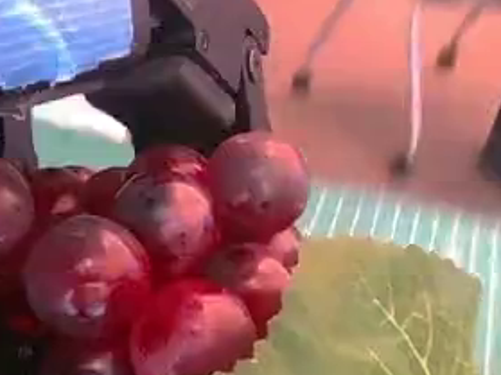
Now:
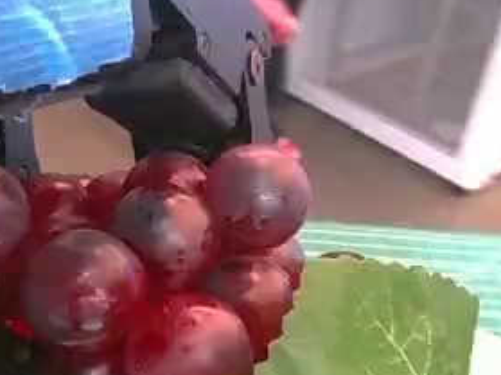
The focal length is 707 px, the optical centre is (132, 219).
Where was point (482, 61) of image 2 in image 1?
out of view
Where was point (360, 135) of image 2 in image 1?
out of view
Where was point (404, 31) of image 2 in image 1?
out of view
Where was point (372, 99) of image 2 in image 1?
out of view
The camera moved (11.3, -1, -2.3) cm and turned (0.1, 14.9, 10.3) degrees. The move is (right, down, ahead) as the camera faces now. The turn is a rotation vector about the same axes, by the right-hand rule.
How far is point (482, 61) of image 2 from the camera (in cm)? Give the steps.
Match in image 1: out of view, so can't triangulate
Depth by eye ≈ 158.6 cm
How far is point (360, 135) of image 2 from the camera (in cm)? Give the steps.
Match in image 1: out of view, so can't triangulate
Depth by eye ≈ 194.3 cm
